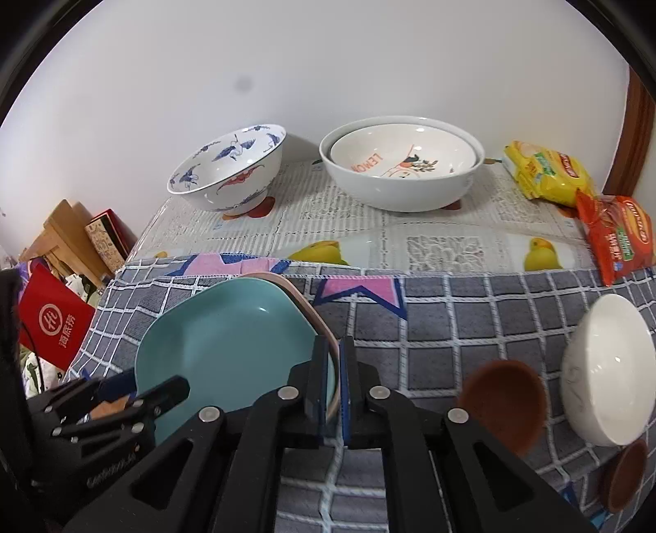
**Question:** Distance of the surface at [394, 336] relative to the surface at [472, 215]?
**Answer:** About 18.1 centimeters.

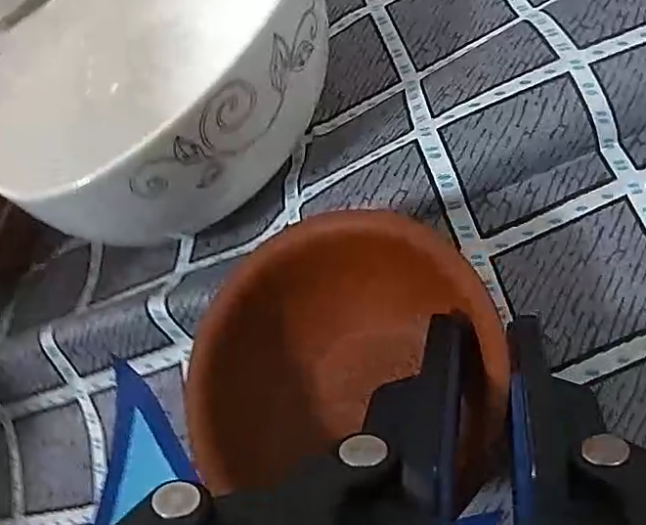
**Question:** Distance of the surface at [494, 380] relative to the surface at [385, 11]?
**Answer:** About 14.4 centimeters.

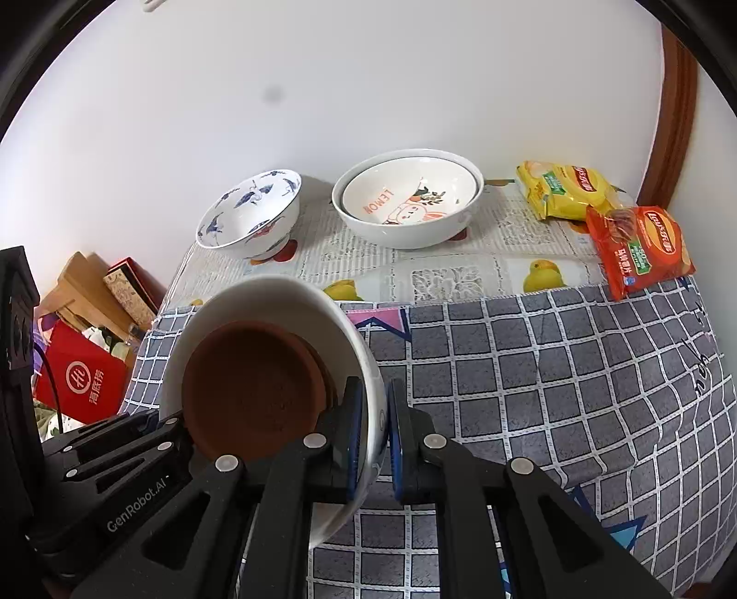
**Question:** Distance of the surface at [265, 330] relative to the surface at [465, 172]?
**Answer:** About 34.9 centimeters.

